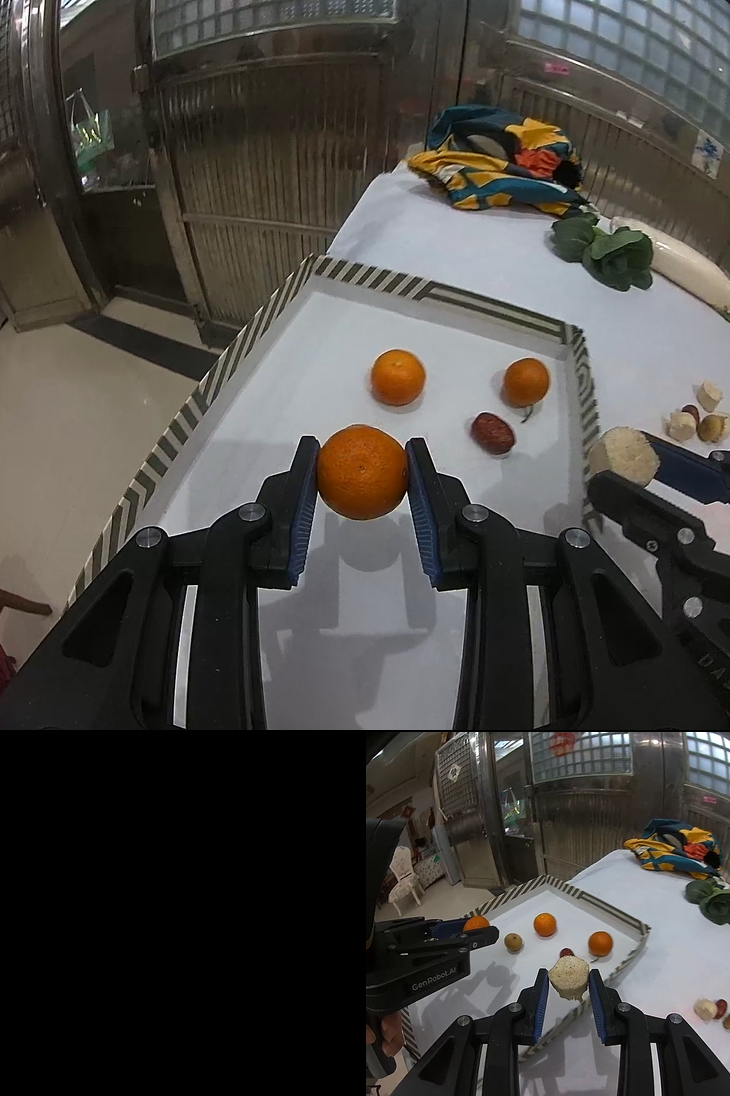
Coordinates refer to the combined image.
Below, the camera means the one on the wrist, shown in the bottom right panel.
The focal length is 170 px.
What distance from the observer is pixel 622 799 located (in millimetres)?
534

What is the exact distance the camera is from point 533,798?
914 millimetres

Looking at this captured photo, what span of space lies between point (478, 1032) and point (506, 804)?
2835 millimetres

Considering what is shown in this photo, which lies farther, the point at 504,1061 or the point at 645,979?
the point at 645,979

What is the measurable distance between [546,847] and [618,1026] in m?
1.153

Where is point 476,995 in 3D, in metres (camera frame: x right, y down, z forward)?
(-0.094, 0.100, 0.189)

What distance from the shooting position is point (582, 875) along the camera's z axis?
17.10 inches

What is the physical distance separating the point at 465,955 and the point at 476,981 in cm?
12.8

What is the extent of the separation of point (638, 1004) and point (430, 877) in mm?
3522

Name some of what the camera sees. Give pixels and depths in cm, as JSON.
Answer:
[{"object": "small brown fruit", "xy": [513, 941], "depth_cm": 23.0}, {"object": "colourful cloth", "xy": [675, 849], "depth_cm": 35.0}]

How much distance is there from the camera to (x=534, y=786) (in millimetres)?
851

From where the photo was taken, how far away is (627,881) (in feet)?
1.176

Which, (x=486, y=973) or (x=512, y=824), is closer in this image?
(x=486, y=973)

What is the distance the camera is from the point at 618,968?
16.1cm

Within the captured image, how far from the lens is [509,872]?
6.603ft

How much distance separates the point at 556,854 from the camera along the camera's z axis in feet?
3.435

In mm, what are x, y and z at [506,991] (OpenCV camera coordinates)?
(-53, 92, 192)

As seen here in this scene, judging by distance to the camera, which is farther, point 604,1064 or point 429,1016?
point 429,1016
